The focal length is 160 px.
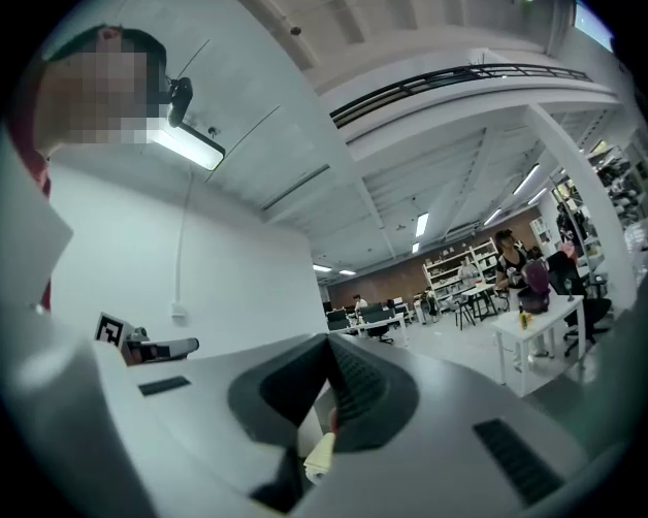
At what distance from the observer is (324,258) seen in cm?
453.3

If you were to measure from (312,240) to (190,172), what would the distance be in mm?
2462

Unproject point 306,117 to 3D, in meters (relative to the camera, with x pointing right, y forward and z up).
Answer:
(-0.120, 0.830, 0.962)

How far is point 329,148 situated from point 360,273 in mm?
5148

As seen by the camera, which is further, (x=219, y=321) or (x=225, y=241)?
(x=225, y=241)

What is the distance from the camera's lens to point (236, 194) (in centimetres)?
162.2

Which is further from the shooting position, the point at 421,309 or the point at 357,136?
the point at 421,309

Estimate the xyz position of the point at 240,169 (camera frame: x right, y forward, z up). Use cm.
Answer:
(-84.4, 133.7, 89.9)

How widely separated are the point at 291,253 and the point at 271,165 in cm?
124.0

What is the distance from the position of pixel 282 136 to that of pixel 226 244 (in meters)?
1.12

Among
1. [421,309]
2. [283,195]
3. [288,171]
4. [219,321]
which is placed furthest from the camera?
[421,309]

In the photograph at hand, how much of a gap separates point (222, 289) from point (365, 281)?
523.8 cm

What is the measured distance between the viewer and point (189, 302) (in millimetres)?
912

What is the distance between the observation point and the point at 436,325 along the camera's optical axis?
12.533ft

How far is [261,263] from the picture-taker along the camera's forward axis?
1697mm

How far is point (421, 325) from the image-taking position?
4490 mm

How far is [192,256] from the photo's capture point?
104.0 cm

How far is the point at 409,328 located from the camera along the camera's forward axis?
15.417 ft

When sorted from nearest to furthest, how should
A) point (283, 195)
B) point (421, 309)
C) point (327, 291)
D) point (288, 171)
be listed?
1. point (288, 171)
2. point (283, 195)
3. point (421, 309)
4. point (327, 291)

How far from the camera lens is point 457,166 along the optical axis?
5.873 feet

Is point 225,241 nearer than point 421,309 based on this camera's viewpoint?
Yes

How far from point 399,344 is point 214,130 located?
205.75 inches

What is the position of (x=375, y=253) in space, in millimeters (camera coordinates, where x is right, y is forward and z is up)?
(1769, 5226, 194)
